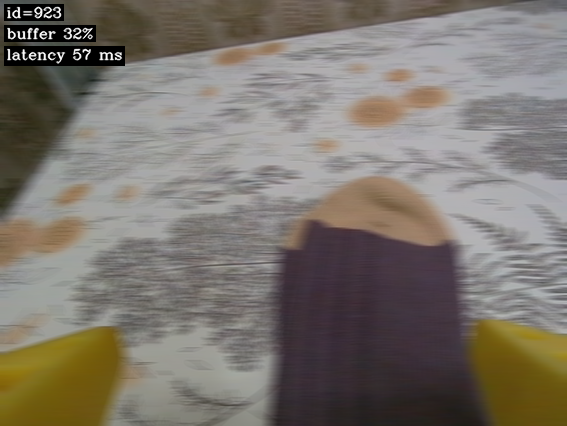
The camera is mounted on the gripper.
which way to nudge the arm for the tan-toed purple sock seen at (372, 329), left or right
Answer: right
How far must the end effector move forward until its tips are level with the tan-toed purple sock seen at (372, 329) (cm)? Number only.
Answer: 4.2
